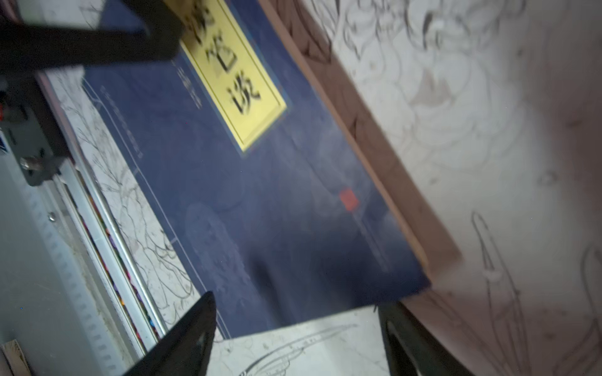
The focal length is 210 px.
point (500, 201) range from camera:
0.076 m
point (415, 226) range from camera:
0.088 m
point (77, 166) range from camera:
0.183 m
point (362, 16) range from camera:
0.082 m
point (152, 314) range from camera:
0.180 m
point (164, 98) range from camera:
0.112 m
